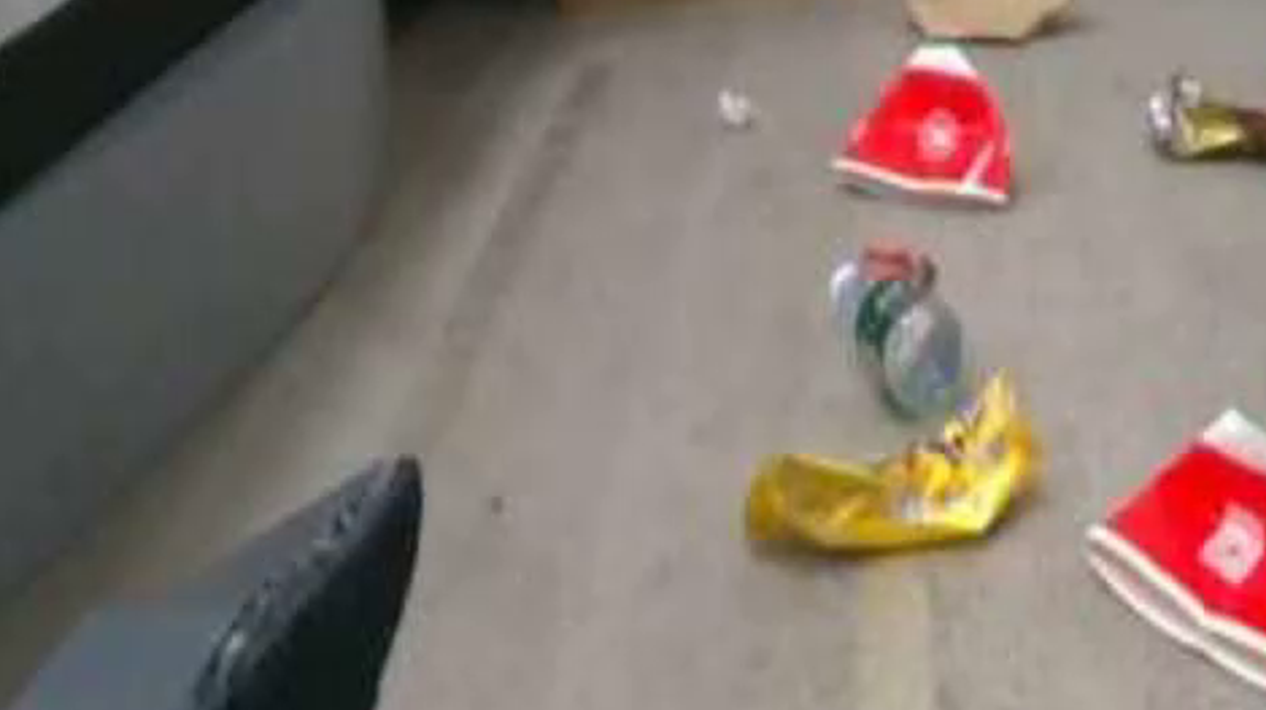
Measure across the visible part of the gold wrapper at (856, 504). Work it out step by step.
Actual span ~ 17.4 cm
Edges: (756, 542), (1037, 438)
Span in the image = sqrt((1037 - 756)**2 + (542 - 438)**2) = 300 px
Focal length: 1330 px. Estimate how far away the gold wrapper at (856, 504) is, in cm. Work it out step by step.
Distance = focal length * actual span / span in the image = 1330 * 17.4 / 300 = 77.1 cm
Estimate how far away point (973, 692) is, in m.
0.681
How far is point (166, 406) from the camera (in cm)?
94.0
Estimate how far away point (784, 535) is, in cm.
77.0
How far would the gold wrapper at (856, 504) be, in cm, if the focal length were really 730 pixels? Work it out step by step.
Distance = focal length * actual span / span in the image = 730 * 17.4 / 300 = 42.3 cm
